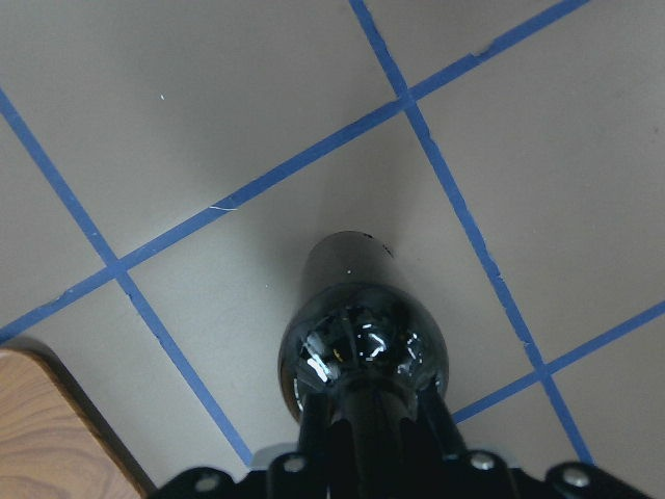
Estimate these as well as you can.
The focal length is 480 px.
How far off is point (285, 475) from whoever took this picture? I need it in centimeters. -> I'd estimate 11.0 centimeters.
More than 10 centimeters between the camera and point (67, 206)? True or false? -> true
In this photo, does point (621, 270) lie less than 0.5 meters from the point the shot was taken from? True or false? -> true
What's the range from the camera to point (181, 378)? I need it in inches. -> 14.8 inches.
